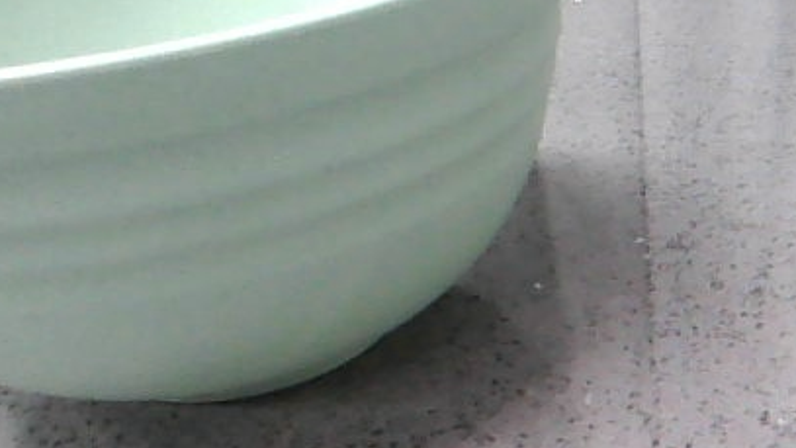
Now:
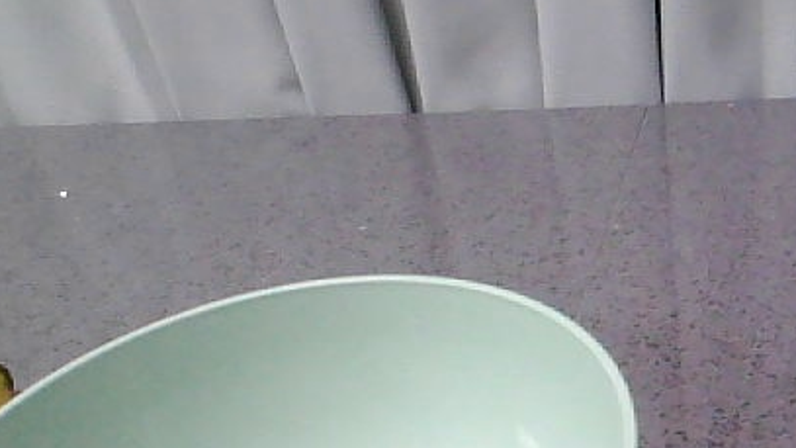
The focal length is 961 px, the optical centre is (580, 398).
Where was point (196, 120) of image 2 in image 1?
out of view
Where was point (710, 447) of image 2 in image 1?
[668, 139]
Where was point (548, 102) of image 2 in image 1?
out of view
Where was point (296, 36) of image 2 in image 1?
out of view
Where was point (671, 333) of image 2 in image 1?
[631, 64]
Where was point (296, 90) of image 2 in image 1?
out of view
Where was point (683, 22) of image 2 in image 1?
out of view
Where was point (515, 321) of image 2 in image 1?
out of view
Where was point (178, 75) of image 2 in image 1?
out of view
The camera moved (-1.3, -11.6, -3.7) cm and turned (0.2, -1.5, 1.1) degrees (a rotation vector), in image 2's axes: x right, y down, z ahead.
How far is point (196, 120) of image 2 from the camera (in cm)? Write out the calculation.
In image 1: out of view, so can't triangulate
Estimated depth: about 79.7 cm
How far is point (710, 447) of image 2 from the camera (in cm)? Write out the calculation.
In image 1: (668, 139)
Lens distortion: small
Corrected for the turn = (668, 139) rotated by (-0.2, 1.5, -1.1) degrees = (688, 140)
Disparity in y = 140 - 447 = -307 px
Pixels from centre = 140 - 398 = -258 px
Depth = (focal length * move down - pixels from centre * move ahead) / disparity = (961 * (-11.6) - (-258) * (-3.7)) / (-307) = (-11147.6 - 954.6) / (-307) = -12102.2 / (-307) = 39.4 cm
